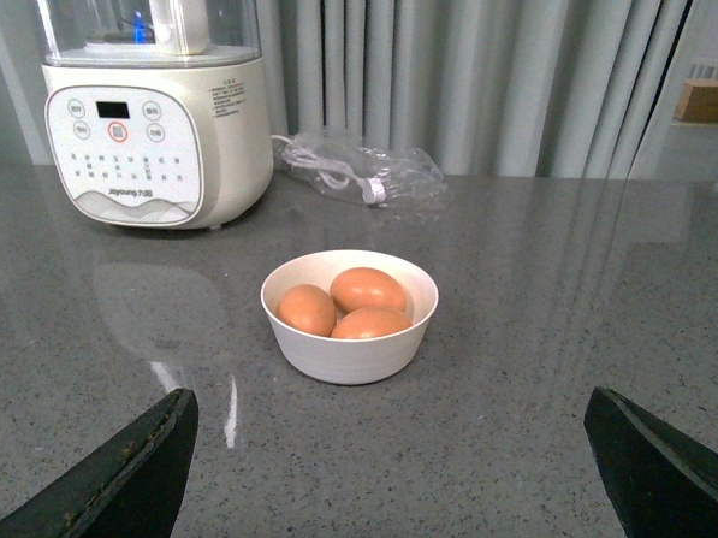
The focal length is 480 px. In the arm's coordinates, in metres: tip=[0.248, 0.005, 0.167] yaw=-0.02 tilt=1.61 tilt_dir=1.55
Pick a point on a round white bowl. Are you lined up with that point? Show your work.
Round white bowl: pixel (349, 355)
Spot straight below the gripper: below the image
Gap right in the image ≈ -0.007 m
Gap up in the image ≈ 0.158 m
Image right, in the arm's axes = (cos(yaw), sin(yaw)) = (cos(-0.02), sin(-0.02)) = (1.000, -0.020)
Image up, in the arm's axes = (-sin(yaw), cos(yaw)) = (0.020, 1.000)
Move = gap right × image right + gap up × image up = -0.007 × (1.000, -0.020) + 0.158 × (0.020, 1.000) = (-0.004, 0.158) m
Goal = tip + move = (0.248, 0.005) + (-0.004, 0.158) = (0.244, 0.163) m
Length of the move = √((-0.004)² + 0.158²) = 0.158 m
Lined up (within 0.02 m)? 0.158 ≥ 0.02, so no
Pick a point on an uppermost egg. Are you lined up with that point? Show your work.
Uppermost egg: pixel (368, 293)
Spot straight below the gripper: below the image
Gap right in the image ≈ 0.007 m
Gap up in the image ≈ 0.228 m
Image right, in the arm's axes = (cos(yaw), sin(yaw)) = (cos(-0.02), sin(-0.02)) = (1.000, -0.020)
Image up, in the arm's axes = (-sin(yaw), cos(yaw)) = (0.020, 1.000)
Move = gap right × image right + gap up × image up = 0.007 × (1.000, -0.020) + 0.228 × (0.020, 1.000) = (0.012, 0.228) m
Goal = tip + move = (0.248, 0.005) + (0.012, 0.228) = (0.260, 0.233) m
Length of the move = √(0.012² + 0.228²) = 0.228 m
Lined up (within 0.02 m)? 0.228 ≥ 0.02, so no
